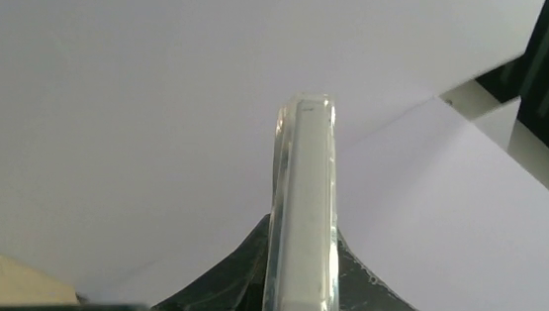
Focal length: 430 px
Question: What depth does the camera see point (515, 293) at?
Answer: 73.8 cm

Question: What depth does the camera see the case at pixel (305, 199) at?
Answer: 7.9 cm

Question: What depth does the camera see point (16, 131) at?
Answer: 59.7 cm

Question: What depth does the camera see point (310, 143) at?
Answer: 8.9 cm

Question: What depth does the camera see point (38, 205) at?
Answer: 70.4 cm

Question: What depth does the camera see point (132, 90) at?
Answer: 63.2 cm

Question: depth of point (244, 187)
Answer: 92.6 cm

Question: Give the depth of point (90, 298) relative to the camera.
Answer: 94.2 cm

